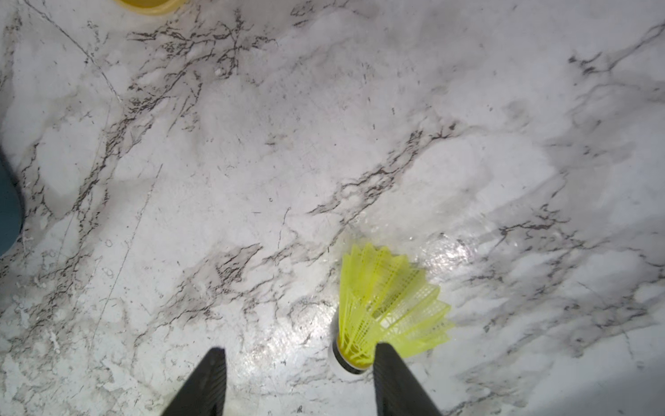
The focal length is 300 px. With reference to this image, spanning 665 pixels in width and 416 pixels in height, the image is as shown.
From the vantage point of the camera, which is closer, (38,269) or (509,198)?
(509,198)

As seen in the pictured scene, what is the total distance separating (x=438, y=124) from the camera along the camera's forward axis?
18.2 centimetres

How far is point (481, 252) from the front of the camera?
0.196 meters

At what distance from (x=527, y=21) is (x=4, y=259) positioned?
0.399m

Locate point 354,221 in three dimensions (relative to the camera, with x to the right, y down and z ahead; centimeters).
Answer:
(1.3, 0.8, 19.6)

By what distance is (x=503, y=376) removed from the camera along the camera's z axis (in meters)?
0.212

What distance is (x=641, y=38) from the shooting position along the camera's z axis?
0.169 meters

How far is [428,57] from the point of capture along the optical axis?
6.88 inches

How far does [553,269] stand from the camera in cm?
19.6

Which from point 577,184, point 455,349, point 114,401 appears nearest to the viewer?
point 577,184

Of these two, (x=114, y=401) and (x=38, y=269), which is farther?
(x=114, y=401)

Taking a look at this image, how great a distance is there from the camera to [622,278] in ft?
0.639

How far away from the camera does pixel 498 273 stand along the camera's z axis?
0.198 m

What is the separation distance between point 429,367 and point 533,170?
0.133 metres

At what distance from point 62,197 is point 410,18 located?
0.266 m

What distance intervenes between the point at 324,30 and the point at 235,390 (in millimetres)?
245

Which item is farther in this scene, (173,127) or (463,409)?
(463,409)

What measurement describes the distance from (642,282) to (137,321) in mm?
333

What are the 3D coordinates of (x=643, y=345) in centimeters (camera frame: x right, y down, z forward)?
(18.0, 7.5, 20.3)

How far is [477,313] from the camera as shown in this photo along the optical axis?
0.204m

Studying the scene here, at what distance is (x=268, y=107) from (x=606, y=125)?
18.8cm

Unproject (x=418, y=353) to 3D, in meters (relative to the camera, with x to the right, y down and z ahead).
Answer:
(0.055, 0.090, 0.210)

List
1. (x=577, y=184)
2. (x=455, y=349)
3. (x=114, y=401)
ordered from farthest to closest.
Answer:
(x=114, y=401) → (x=455, y=349) → (x=577, y=184)
